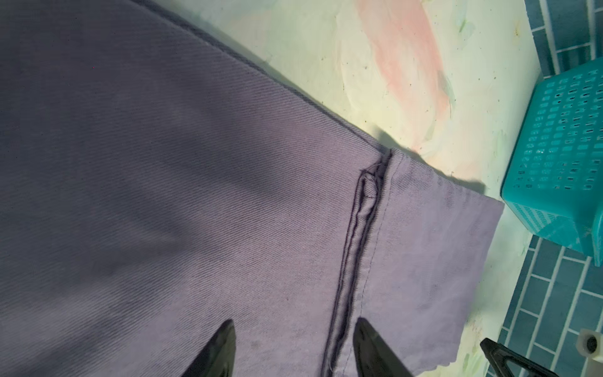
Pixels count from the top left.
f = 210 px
Less than 440 mm between the lens and pixel [405, 137]? Answer yes or no.
Answer:
yes
At what distance from the camera does the trousers @ [170, 202] appear? Give it in mm.
Answer:
110 mm
Is pixel [281, 340] nearer than 300 mm to the camera or not? Answer yes or no.
Answer:
yes
depth from camera for pixel [362, 205]
Give it in mm.
Answer:
174 mm
